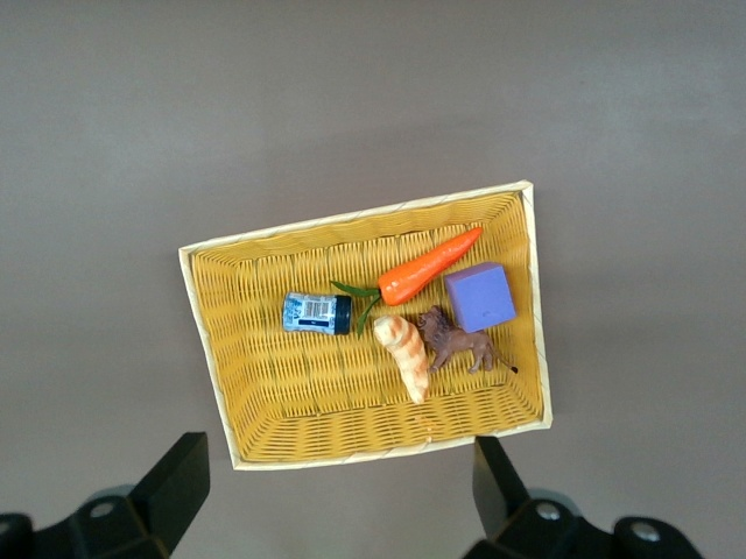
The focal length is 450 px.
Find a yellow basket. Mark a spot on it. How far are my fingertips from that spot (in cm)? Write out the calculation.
Where the fingertips would meet: pixel (346, 445), depth ≈ 16.4 cm
Yellow basket: pixel (234, 386), depth ≈ 55.0 cm
Ahead = object depth - fingertip depth = 55.0 - 16.4 = 38.6 cm
Right of the fingertips ≈ -16.1 cm
Down from the fingertips ≈ 6.8 cm
Straight-line distance = sqrt(ahead^2 + right^2 + down^2) = sqrt(38.6^2 + (-16.1)^2 + 6.8^2) = 42.4 cm
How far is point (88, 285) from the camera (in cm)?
56.2
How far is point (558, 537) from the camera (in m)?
0.095
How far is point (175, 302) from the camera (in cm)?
56.6
